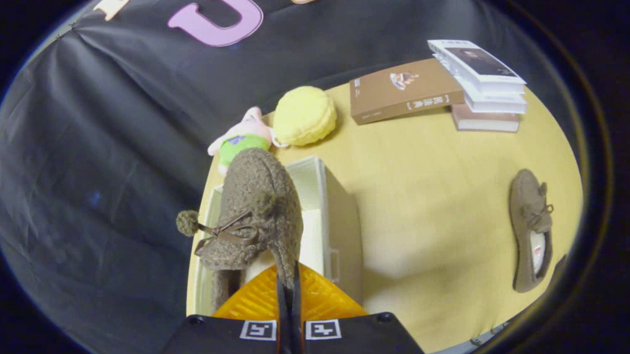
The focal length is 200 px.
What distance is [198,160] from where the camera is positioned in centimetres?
84.9

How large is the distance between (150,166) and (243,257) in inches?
33.56

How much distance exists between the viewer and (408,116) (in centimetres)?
42.5

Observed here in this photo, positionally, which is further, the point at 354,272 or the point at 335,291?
the point at 354,272

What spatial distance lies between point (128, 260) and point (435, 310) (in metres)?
0.962

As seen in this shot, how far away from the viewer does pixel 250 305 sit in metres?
0.082

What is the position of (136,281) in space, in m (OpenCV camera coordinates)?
(-0.692, 0.472, 0.466)

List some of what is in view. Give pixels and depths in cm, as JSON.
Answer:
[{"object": "books", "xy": [436, 88], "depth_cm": 34.6}, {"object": "open white box", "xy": [333, 216], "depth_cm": 21.8}, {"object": "shoe", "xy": [252, 216], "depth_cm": 12.4}]

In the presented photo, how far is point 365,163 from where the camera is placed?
420mm

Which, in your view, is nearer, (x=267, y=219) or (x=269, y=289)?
(x=269, y=289)

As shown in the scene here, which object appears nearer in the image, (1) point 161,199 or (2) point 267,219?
(2) point 267,219

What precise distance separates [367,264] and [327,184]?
200mm

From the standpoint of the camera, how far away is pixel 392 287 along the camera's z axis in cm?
27.5

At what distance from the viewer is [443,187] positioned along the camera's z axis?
1.046 ft

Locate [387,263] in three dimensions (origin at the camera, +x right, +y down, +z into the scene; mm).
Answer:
(127, 164, 302)

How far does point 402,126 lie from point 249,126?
1.287 feet

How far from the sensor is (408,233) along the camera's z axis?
312mm

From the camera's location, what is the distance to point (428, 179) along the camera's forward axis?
0.340m
